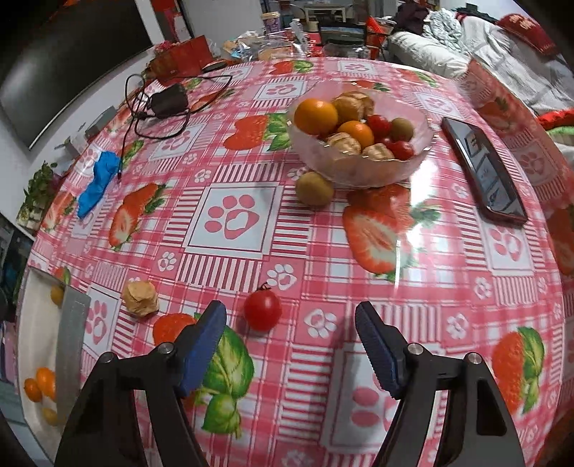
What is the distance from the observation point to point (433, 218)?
0.150 meters

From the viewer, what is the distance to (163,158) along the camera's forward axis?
0.235m

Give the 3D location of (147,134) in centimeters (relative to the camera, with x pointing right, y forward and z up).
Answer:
(-24.7, 29.3, 19.4)

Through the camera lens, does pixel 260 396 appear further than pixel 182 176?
No

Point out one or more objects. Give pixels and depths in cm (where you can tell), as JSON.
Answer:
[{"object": "loose cherry tomato", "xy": [262, 311], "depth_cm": 11.9}, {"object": "walnut", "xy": [140, 298], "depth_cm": 12.8}, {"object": "kiwi", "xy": [315, 189], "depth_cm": 15.2}, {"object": "black phone", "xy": [484, 168]}]

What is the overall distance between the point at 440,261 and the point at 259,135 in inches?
8.49

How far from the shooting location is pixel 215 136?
237 mm

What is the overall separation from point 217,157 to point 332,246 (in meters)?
0.156

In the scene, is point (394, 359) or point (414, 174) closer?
point (394, 359)

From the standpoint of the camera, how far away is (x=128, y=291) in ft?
0.420

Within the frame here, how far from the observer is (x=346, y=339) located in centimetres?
12.1

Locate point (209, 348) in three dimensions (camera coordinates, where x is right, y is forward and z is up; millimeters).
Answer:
(-35, 87, -46)

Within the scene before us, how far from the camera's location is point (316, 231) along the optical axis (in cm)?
15.8

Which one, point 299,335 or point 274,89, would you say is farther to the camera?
point 274,89

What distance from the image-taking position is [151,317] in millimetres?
142

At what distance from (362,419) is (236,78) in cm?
52.3

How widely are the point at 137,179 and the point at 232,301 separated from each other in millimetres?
216

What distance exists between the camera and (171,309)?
0.473 feet
